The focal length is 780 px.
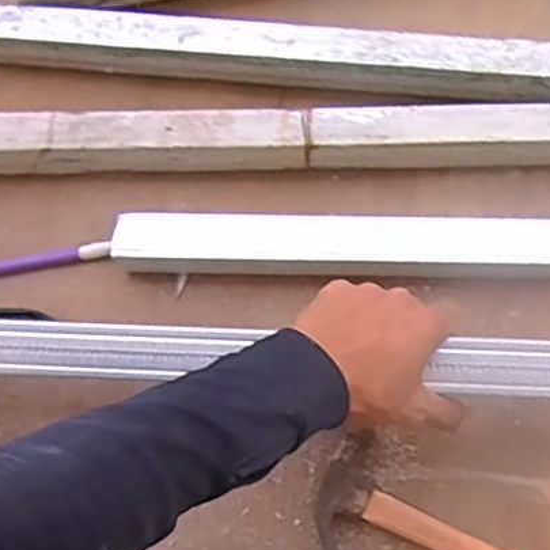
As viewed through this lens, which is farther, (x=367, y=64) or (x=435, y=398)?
(x=367, y=64)

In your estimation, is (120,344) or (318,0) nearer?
(120,344)

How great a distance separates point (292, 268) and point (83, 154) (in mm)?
182

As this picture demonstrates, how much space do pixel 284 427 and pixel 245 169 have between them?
29.0 centimetres

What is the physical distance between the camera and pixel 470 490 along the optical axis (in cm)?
54.9

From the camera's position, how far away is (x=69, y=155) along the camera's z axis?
2.008 ft

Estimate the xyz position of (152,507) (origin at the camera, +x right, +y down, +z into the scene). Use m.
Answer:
(-0.053, 0.103, 0.339)

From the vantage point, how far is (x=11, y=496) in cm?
29.1

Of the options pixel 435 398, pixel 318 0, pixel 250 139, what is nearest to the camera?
pixel 435 398

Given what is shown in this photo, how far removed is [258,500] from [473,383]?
18.4 cm

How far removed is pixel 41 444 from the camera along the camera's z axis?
31.8 centimetres

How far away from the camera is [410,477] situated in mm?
555

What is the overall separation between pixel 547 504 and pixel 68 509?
0.37 metres

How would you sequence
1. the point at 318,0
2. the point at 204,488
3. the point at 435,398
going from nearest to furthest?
1. the point at 204,488
2. the point at 435,398
3. the point at 318,0

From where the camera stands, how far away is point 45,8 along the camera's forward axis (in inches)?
25.25

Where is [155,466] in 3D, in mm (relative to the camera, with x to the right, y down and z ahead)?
(-51, 83, 335)

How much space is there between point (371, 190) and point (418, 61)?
0.342ft

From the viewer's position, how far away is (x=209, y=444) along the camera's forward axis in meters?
0.35

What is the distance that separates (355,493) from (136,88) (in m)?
0.37

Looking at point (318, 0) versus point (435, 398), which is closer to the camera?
point (435, 398)

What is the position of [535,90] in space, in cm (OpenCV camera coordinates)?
(20.3, -14.2, 60.9)

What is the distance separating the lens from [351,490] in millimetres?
532

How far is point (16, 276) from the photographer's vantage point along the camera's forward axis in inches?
24.30
